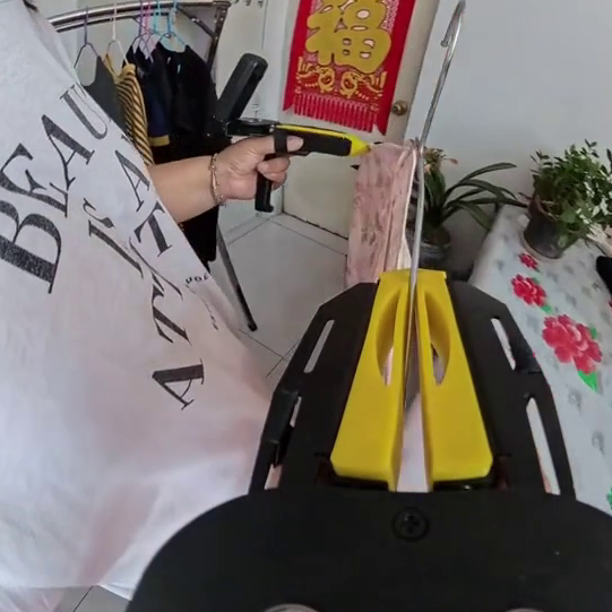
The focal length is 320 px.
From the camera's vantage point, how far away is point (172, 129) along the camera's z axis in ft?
2.999

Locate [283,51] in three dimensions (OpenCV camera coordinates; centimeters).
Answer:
(-21.8, -138.3, 144.4)

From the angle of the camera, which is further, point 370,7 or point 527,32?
point 370,7

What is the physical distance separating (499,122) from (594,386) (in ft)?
3.772

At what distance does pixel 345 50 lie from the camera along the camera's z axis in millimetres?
1339

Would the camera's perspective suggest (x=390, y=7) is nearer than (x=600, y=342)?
No

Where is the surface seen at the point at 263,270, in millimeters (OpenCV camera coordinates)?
(-272, -213, 1998)

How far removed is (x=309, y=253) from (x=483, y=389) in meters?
2.085

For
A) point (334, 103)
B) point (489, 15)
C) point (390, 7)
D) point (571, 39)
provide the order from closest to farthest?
point (571, 39) → point (489, 15) → point (390, 7) → point (334, 103)

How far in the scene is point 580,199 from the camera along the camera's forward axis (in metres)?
0.662

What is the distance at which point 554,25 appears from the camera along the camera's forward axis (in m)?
0.657

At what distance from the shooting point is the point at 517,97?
0.941 m

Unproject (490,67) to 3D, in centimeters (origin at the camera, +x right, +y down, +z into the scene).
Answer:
(71.4, -101.5, 93.6)

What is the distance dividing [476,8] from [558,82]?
0.478 m

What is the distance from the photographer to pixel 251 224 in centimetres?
232.7

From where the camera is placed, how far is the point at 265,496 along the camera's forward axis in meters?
0.055

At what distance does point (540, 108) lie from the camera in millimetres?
903

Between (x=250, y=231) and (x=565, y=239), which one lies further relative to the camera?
(x=250, y=231)

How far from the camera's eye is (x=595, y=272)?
880mm

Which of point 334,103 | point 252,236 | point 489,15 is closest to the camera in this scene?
point 489,15

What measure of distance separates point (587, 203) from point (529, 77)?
0.679 m

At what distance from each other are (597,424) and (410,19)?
178.5 cm

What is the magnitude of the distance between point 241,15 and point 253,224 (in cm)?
139.3
